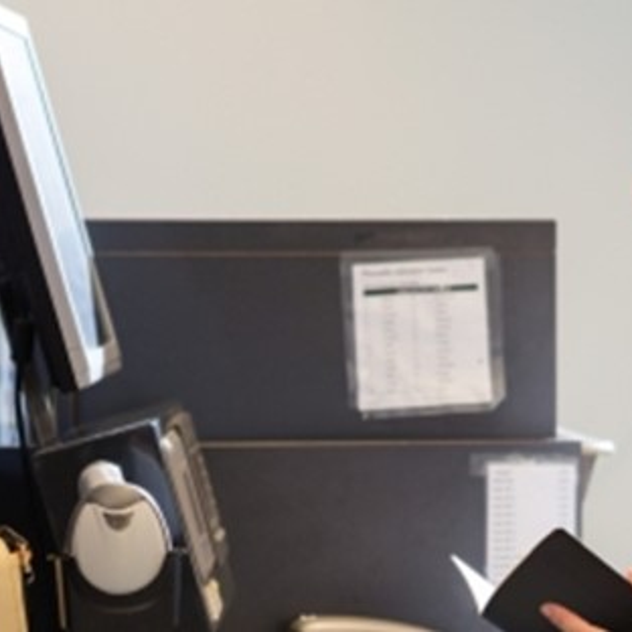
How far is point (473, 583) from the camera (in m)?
3.73
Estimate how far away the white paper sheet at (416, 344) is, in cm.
410.5
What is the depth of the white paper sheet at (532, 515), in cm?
408.7
